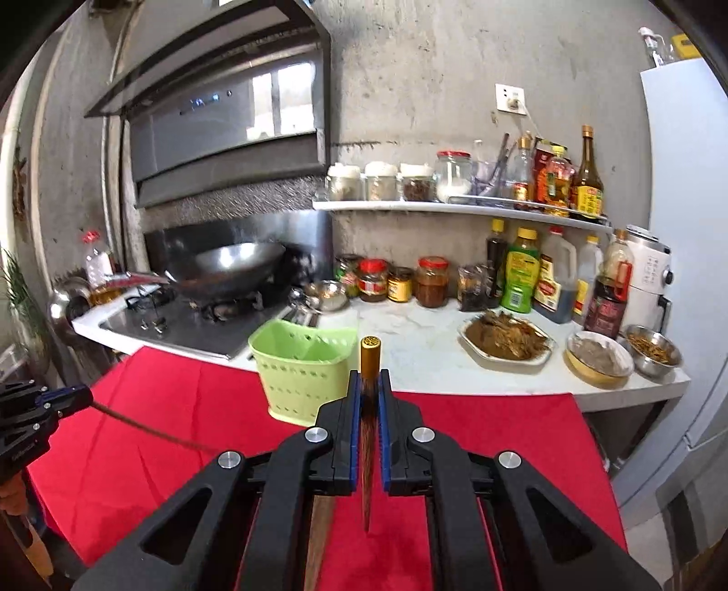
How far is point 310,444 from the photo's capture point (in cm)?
7.5

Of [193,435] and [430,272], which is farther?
[430,272]

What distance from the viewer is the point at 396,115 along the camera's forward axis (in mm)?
633

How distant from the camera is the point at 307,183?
0.761 m

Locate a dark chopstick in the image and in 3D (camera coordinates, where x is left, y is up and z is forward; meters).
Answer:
(150, 430), at (0.371, -0.204, 0.340)

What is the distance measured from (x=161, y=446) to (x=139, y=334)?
1.572 feet

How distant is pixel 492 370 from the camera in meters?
0.503

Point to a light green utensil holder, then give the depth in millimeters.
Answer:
[305,364], 338 millimeters

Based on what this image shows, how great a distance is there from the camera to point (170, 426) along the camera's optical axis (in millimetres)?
359

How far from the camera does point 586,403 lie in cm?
40.9

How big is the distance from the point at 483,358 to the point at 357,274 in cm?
43.6

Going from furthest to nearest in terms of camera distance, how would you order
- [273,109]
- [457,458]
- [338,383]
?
1. [273,109]
2. [338,383]
3. [457,458]

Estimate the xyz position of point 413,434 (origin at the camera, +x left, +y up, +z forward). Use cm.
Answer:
(-1.4, -3.8, 7.8)

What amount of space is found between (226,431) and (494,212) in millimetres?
701

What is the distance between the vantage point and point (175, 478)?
273 mm

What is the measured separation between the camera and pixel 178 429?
0.356 meters

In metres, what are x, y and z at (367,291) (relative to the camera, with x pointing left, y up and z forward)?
(0.000, 0.054, 0.794)

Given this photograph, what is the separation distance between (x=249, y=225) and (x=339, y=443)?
0.922 m

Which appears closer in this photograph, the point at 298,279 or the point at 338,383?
the point at 338,383
